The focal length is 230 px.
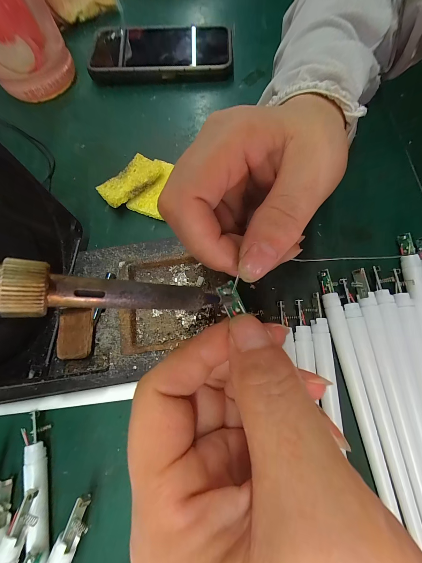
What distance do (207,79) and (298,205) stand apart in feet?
0.82

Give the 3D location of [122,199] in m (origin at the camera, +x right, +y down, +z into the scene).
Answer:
(-0.073, -0.068, 0.194)

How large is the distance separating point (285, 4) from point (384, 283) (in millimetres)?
338

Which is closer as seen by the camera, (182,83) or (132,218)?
(132,218)

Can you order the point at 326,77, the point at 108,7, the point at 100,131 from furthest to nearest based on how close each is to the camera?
the point at 108,7, the point at 100,131, the point at 326,77

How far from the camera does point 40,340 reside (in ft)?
0.50

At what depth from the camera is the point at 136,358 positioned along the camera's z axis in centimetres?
15.6

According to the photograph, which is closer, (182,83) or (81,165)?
(81,165)

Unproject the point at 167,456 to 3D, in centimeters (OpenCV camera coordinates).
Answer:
(-1.3, 5.1, 6.8)

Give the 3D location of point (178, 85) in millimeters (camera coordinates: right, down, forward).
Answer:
(-35, -213, 252)

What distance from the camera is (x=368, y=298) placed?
6.36 inches

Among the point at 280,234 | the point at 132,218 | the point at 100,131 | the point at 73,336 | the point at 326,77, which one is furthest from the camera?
the point at 100,131

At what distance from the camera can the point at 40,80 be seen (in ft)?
0.78

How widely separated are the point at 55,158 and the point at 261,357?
0.28 metres

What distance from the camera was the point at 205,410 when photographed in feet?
0.30

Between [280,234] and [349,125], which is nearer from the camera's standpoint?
[280,234]

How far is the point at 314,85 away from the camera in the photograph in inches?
4.93

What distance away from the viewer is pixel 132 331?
162mm

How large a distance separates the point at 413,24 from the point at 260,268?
0.844 ft

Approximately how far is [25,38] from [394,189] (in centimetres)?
48.5

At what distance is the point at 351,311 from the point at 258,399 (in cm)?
13.0

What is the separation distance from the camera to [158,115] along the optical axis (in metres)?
0.24

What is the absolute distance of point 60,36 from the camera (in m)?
0.24
